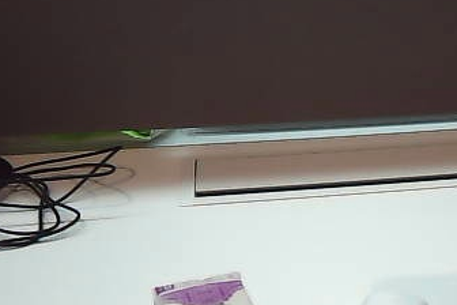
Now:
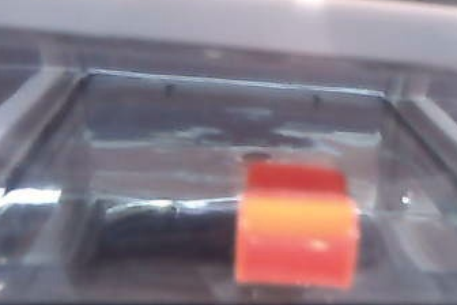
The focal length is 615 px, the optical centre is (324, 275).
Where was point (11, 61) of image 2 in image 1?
out of view
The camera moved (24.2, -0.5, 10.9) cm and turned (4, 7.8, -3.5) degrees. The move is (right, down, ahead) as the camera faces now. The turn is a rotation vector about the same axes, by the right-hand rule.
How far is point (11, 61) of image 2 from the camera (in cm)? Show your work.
Same point in image 1: out of view, so can't triangulate
Depth by eye: about 8.4 cm
